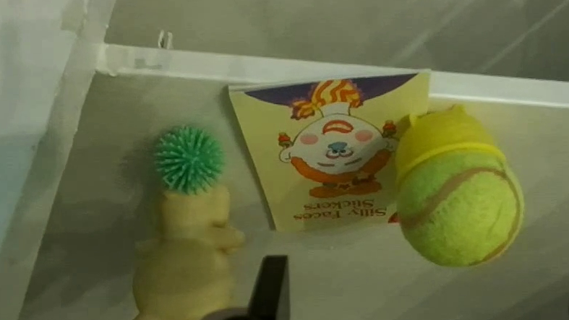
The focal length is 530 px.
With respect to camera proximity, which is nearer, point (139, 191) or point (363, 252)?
point (139, 191)

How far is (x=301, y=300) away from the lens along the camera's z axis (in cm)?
50.4

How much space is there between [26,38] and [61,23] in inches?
0.65

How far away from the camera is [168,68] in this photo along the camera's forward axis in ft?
0.90

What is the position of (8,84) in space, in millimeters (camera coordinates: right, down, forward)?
(-109, -30, 227)

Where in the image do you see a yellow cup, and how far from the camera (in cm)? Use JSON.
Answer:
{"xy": [447, 136], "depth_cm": 26.1}

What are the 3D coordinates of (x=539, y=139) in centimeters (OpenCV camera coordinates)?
(15.1, -1.3, 30.3)

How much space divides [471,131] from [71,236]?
30.0 centimetres

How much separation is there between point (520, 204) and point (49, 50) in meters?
0.22

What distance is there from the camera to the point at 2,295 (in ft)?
0.61

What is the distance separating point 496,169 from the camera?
0.25 meters

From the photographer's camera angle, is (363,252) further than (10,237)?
Yes

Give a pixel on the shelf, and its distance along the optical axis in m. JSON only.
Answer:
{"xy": [562, 170], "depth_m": 0.327}

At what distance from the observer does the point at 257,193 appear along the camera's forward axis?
0.35 m

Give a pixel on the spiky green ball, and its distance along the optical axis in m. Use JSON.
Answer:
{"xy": [189, 159], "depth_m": 0.285}

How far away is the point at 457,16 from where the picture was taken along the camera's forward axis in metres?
0.58

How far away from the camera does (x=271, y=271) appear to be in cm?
14.3

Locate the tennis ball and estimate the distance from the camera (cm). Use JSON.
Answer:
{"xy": [462, 217], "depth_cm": 24.0}

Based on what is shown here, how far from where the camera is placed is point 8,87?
0.23 metres

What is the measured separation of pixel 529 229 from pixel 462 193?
0.603 feet

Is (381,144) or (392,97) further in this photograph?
(381,144)
